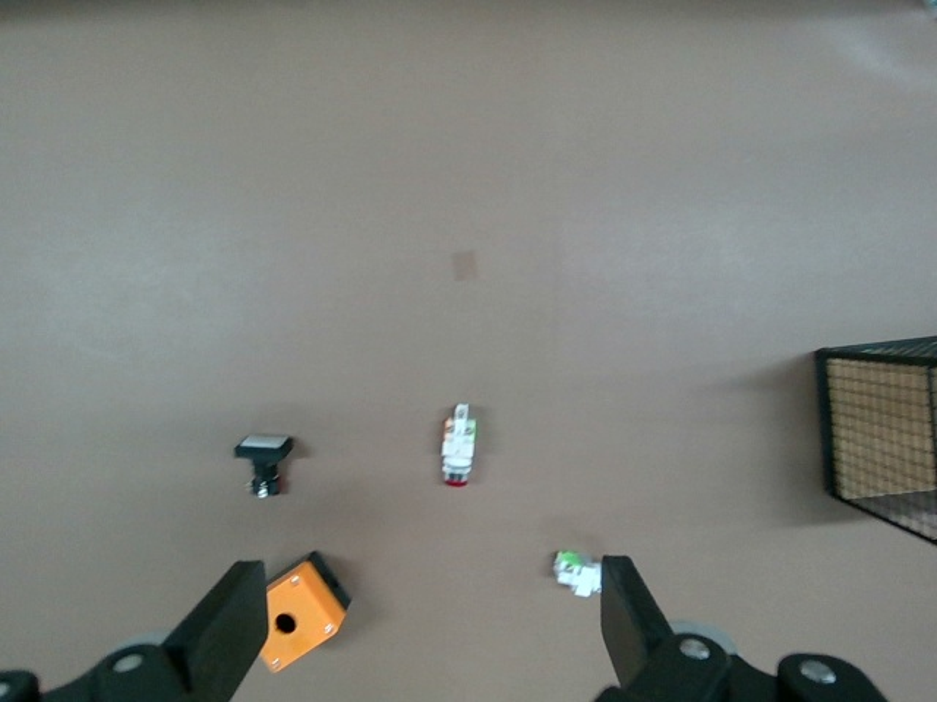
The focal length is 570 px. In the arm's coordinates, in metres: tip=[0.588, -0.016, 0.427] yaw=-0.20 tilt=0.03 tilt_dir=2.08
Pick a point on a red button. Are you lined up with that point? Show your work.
Red button: at (454, 483)
Where the gripper would land: (473, 390)
Error right in the picture: about -0.020 m
Error up in the picture: about -0.092 m
Picture right, in the arm's axes = (cos(yaw), sin(yaw)) = (cos(-0.20), sin(-0.20)) = (0.980, -0.199)
Picture up, in the arm's axes = (-sin(yaw), cos(yaw)) = (0.199, 0.980)
Move = error right * picture right + error up * picture up = -0.020 * (0.980, -0.199) + (-0.092) * (0.199, 0.980) = (-0.038, -0.086) m
Target = tip + move = (0.588, -0.016) + (-0.038, -0.086) = (0.550, -0.102) m
Distance to move = sqrt((-0.038)^2 + (-0.086)^2) = 0.094 m
Lined up (within 0.02 m)? 0.094 >= 0.02, so no
